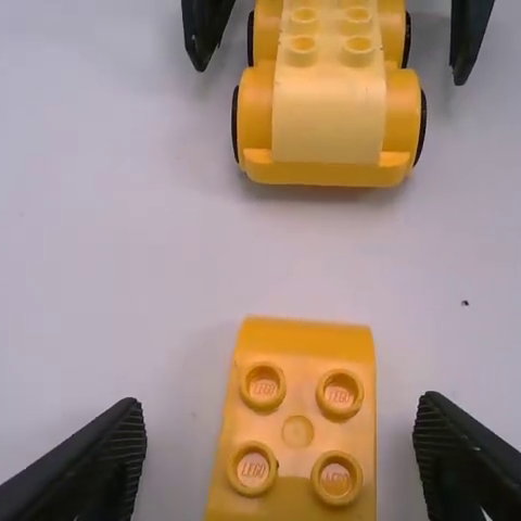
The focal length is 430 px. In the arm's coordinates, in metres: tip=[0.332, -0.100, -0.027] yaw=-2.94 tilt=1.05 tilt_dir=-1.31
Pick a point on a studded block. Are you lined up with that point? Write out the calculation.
Studded block: at (299, 435)
Spot straight below the gripper: (280, 418)
Error right in the picture ≈ 0.004 m
Error up in the picture ≈ -0.006 m
Picture right, in the arm's axes = (cos(yaw), sin(yaw)) = (cos(-2.94), sin(-2.94)) = (-0.980, -0.200)
Picture up, in the arm's axes = (-sin(yaw), cos(yaw)) = (0.200, -0.980)
Move = error right · picture right + error up · picture up = 0.004 · (-0.980, -0.200) + (-0.006) · (0.200, -0.980) = (-0.005, 0.005) m
Target = tip + move = (0.332, -0.100) + (-0.005, 0.005) = (0.327, -0.095) m
Distance to move = √((-0.005)² + 0.005²) = 0.007 m
Lined up (within 0.02 m)? 0.007 < 0.02, so yes
